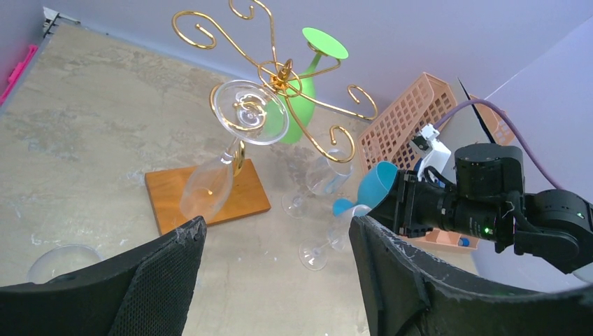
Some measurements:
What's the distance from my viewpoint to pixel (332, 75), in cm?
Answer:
85.2 cm
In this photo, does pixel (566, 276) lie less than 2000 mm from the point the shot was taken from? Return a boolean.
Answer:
true
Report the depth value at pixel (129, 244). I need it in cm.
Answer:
47.4 cm
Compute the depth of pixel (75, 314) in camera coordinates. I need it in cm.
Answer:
6.0 cm
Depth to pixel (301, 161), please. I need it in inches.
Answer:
29.5 in
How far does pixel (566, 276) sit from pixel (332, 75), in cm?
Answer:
76.7 cm
